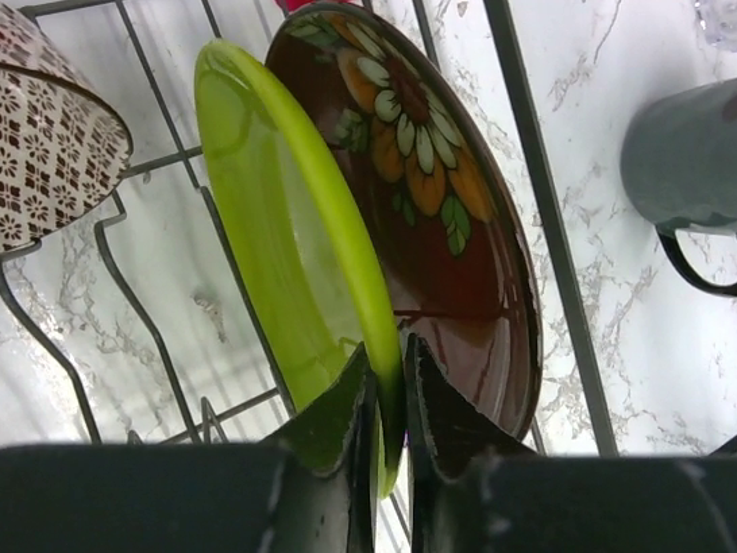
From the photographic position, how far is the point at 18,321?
22.3cm

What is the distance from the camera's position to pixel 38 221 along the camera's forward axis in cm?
19.3

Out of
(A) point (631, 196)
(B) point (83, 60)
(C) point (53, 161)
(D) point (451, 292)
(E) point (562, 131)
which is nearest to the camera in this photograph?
(D) point (451, 292)

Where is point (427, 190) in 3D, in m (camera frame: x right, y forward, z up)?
(0.017, 0.153, 0.025)

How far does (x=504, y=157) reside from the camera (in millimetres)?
291

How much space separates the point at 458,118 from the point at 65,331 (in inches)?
7.64

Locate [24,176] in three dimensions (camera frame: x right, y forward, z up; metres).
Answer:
(-0.118, 0.188, 0.035)

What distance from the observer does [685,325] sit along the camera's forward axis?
1.175 ft

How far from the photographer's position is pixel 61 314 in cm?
22.8

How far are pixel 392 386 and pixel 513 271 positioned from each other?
3.8cm

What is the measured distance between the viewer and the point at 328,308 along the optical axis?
19.2 centimetres

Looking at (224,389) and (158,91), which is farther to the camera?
(224,389)

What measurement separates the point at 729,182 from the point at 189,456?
295 mm

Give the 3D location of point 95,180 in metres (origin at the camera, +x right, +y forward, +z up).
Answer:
(-0.092, 0.183, 0.032)

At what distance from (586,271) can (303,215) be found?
0.681 feet

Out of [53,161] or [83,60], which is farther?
[83,60]

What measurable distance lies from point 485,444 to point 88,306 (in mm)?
206

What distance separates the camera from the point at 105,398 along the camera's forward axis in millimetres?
237

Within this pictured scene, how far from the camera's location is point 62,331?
0.750 feet

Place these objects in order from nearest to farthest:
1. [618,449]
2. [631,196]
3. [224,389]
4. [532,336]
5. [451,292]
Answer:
[532,336] < [451,292] < [224,389] < [631,196] < [618,449]

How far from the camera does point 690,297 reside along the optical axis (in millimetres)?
356

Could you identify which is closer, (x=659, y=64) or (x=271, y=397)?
(x=271, y=397)

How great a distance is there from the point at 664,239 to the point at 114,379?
12.30 inches
